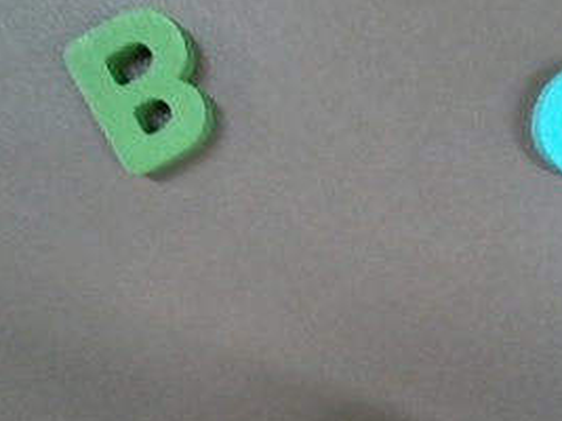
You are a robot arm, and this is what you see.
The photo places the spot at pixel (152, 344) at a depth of 18.7 centimetres.
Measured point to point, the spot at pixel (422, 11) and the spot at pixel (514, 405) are 8.9 centimetres apart.
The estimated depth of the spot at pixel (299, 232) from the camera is 18.2 centimetres.
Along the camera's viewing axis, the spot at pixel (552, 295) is 17.7 centimetres out.
